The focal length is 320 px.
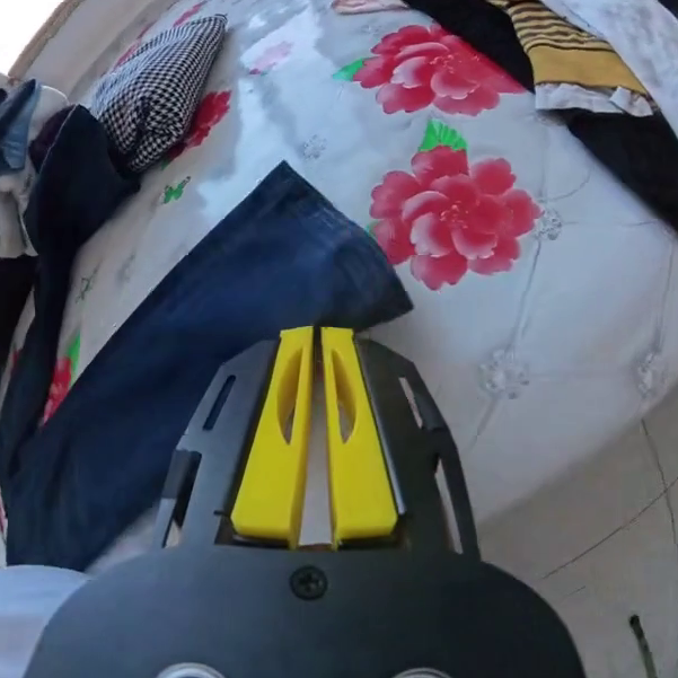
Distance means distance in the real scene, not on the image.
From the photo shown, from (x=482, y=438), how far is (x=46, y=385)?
2.142ft

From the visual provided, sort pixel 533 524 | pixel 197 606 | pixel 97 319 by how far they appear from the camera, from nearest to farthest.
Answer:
pixel 197 606, pixel 533 524, pixel 97 319

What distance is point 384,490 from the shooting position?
0.067 meters

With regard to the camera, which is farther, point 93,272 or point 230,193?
point 93,272

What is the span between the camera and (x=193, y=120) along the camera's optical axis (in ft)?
1.269

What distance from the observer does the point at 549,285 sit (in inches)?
7.40

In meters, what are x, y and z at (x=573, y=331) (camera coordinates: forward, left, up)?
(0.177, -0.154, 0.005)

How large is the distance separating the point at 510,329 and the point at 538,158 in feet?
0.467

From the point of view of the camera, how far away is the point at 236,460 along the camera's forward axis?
70 millimetres

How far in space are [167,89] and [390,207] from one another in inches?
14.23

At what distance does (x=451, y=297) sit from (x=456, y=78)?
0.750ft

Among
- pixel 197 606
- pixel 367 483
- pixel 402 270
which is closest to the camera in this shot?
pixel 197 606

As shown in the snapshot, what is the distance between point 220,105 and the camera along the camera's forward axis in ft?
1.212

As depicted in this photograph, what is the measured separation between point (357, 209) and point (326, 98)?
0.164m

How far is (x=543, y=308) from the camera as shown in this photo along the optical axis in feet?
0.616

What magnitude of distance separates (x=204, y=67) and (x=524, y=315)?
58.0 centimetres

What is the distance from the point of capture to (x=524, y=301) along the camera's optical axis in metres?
0.193

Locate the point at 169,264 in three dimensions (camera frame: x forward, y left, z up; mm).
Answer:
(329, 195, 88)

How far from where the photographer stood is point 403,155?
0.246 meters

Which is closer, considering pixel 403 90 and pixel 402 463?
pixel 402 463

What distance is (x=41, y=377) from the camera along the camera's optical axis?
0.406 meters

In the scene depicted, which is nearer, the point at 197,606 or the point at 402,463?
the point at 197,606

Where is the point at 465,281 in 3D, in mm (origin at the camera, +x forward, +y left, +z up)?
(211, -88, 39)
